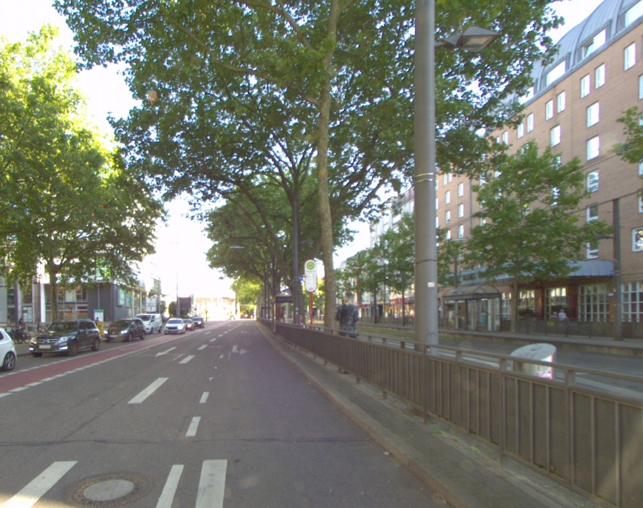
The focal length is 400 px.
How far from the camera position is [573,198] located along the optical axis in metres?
25.8

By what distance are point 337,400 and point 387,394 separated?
108 centimetres

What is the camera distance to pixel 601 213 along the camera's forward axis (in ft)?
130

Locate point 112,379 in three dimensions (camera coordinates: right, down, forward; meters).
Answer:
(-5.66, 3.33, 9.54)

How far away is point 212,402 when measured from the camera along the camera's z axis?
7152mm

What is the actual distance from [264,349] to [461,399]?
1469cm

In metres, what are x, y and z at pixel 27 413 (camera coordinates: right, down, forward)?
(-5.28, 2.80, 5.88)

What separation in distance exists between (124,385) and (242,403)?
3654 millimetres

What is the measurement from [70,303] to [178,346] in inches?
1689

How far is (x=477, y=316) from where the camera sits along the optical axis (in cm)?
3184

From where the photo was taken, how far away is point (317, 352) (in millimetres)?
11318

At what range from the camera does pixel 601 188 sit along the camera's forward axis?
39990 millimetres

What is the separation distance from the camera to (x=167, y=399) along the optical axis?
7.30m

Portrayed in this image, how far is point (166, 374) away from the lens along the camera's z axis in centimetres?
1049

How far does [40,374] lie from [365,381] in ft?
32.5

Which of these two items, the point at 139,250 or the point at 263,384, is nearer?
the point at 263,384

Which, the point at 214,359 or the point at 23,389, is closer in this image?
the point at 23,389

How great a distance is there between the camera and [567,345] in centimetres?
1924

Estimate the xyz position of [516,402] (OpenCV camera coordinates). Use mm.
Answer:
(1505, 1221, 3551)

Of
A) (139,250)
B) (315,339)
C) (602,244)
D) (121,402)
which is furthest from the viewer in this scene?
(602,244)

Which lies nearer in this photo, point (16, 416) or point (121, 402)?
point (16, 416)

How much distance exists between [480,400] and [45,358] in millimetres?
17720

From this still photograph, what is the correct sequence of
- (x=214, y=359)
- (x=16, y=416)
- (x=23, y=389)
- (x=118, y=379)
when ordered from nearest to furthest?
(x=16, y=416) → (x=23, y=389) → (x=118, y=379) → (x=214, y=359)
